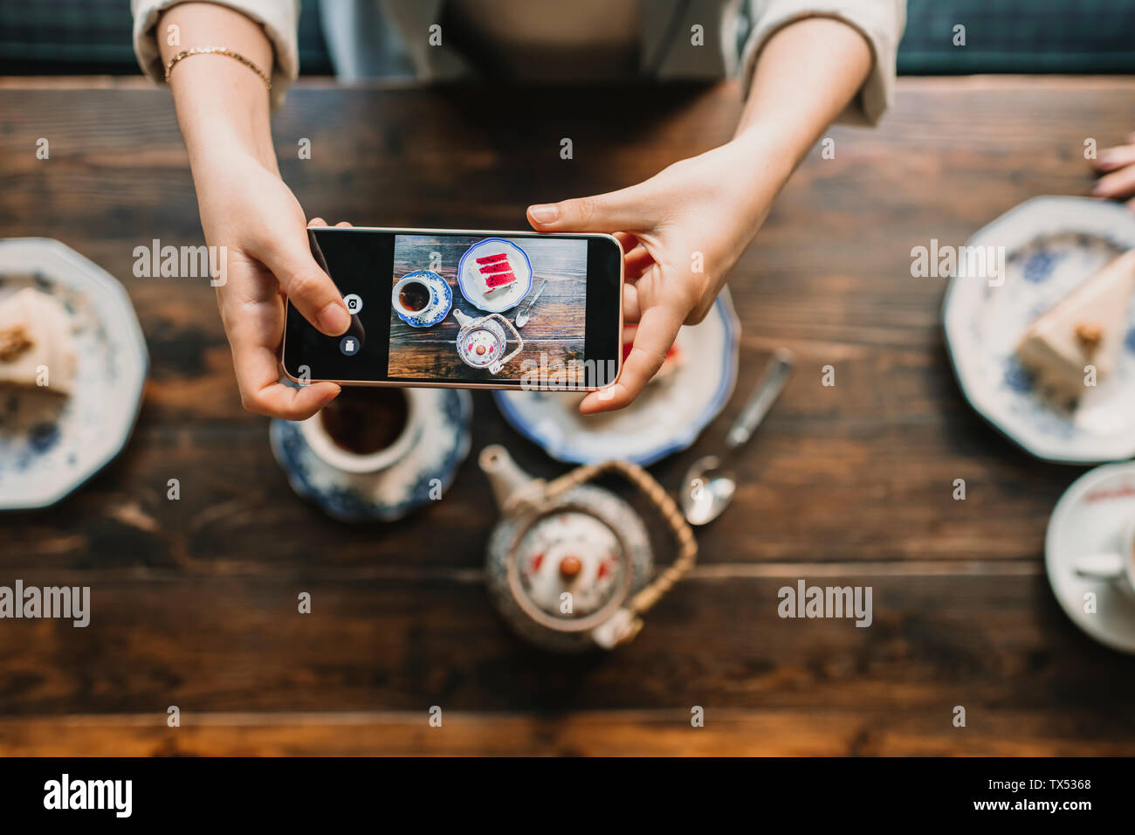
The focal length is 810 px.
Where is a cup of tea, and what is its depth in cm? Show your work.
Position in the image: (364, 429)
Edges: (307, 445), (419, 412)
Apparent size = sqrt((419 - 307)^2 + (445 - 412)^2) = 117 px
True size: about 7.5 cm
Distance from the camera = focal length * true size / apparent size = 810 * 7.5 / 117 = 51.9 cm
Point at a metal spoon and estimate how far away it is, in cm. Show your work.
Position in the image: (710, 471)
Edges: (689, 521), (789, 352)
Apparent size = sqrt((789 - 689)^2 + (521 - 352)^2) = 196 px
True size: about 13.7 cm
Distance from the camera = focal length * true size / apparent size = 810 * 13.7 / 196 = 56.6 cm
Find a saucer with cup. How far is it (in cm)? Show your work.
Position in the image: (375, 450)
Edges: (283, 468), (469, 430)
Apparent size = sqrt((469 - 283)^2 + (468 - 430)^2) = 190 px
True size: about 12.8 cm
Distance from the camera = focal length * true size / apparent size = 810 * 12.8 / 190 = 54.6 cm
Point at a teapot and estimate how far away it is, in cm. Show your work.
Position in the image: (577, 554)
Edges: (479, 463), (651, 603)
Apparent size = sqrt((651 - 479)^2 + (603 - 463)^2) = 222 px
True size: about 14.1 cm
Distance from the camera = focal length * true size / apparent size = 810 * 14.1 / 222 = 51.4 cm
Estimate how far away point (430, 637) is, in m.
0.56
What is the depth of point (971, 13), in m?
0.79
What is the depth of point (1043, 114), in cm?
59.0
